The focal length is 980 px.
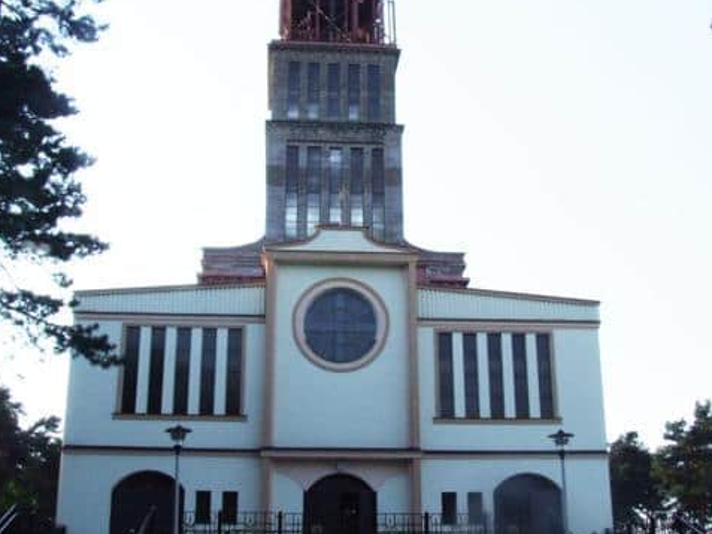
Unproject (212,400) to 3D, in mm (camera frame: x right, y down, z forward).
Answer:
(-4197, 3913, 28596)

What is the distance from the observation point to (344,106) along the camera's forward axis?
45240mm

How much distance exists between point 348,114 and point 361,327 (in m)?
17.9

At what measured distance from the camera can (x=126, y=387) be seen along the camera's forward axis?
2847 centimetres

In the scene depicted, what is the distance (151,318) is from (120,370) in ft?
6.00

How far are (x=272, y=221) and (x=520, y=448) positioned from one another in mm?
18200

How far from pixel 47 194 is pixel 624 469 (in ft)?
139

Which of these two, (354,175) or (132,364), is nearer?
(132,364)

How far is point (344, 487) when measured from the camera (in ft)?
92.3

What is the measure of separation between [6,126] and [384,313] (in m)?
15.5

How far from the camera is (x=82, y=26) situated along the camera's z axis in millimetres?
16813

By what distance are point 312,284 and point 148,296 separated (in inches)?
195

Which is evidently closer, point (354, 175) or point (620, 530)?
point (620, 530)

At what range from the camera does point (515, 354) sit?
98.2 feet

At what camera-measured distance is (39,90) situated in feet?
54.5

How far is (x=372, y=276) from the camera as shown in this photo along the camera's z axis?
30.1 meters

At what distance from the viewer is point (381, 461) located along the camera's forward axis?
2812 cm

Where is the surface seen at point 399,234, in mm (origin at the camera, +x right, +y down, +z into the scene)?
(1888, -1398, 42960)

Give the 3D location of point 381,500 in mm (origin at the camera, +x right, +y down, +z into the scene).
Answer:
(726, 6683, 27951)

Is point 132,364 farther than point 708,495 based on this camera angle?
No

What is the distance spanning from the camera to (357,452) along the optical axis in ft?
91.3
